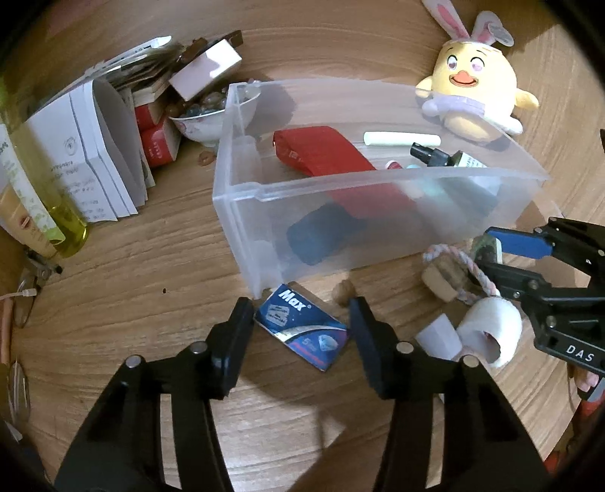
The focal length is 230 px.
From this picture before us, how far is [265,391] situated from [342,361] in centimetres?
4.3

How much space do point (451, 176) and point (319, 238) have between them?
0.07 m

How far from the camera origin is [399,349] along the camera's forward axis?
7.3 centimetres

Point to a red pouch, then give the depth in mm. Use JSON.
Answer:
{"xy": [321, 155], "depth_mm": 166}

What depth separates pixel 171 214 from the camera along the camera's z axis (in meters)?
0.17

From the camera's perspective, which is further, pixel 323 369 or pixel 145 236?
pixel 145 236

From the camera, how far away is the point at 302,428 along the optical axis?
0.290ft

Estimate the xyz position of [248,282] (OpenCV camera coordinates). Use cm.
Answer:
(-2.8, 1.9, 11.6)

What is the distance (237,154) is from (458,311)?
0.523ft

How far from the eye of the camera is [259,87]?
0.17 m

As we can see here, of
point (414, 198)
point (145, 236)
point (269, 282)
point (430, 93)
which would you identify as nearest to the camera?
point (414, 198)

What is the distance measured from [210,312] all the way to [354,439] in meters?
0.11

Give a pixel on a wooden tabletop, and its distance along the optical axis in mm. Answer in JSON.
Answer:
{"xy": [132, 265], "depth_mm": 144}

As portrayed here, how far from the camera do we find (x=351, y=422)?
0.09m

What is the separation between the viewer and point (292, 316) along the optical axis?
120 millimetres

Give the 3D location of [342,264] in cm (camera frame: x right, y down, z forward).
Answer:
(2.3, 1.2, 13.4)

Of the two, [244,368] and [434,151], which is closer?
[244,368]

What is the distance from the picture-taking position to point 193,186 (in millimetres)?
198

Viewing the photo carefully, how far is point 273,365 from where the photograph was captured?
0.358 ft
